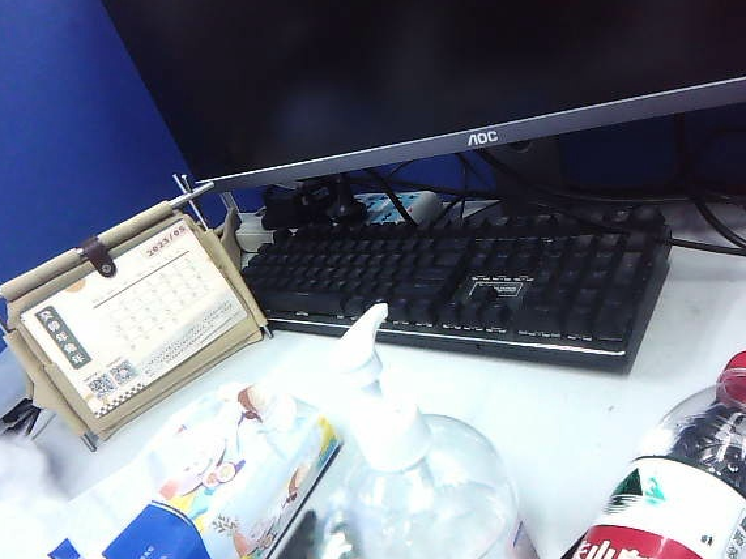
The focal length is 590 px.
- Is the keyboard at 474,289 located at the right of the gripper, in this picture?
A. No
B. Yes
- B
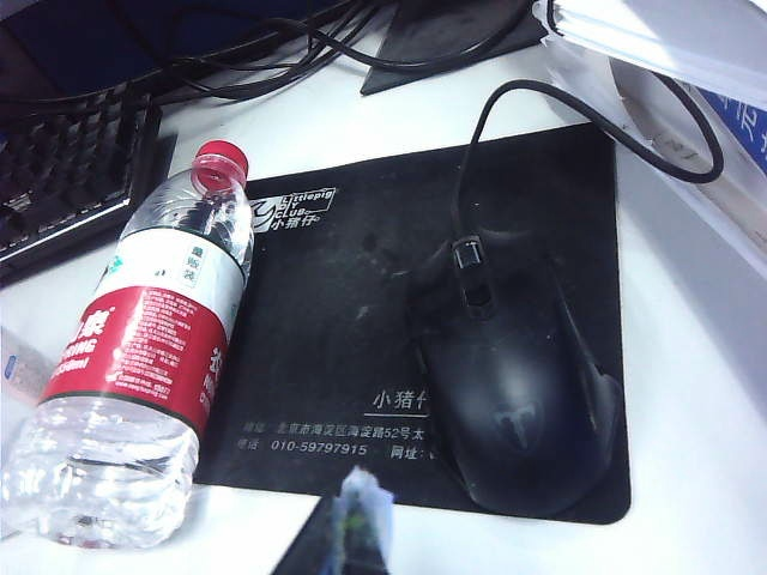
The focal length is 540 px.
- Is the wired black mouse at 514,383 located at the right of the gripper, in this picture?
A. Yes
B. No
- A
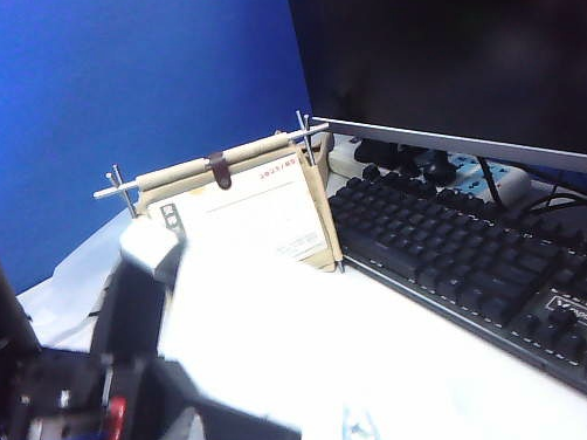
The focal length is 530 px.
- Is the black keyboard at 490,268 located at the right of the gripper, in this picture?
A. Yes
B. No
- A
